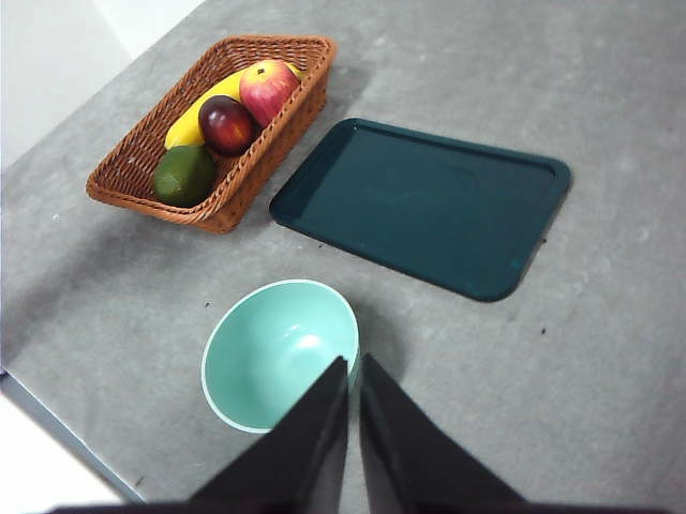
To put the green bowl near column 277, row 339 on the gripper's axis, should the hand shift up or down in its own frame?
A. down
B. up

A

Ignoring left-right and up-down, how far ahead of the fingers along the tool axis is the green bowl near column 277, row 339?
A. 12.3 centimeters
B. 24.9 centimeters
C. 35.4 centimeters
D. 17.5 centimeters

B

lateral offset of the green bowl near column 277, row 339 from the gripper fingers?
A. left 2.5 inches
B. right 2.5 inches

A

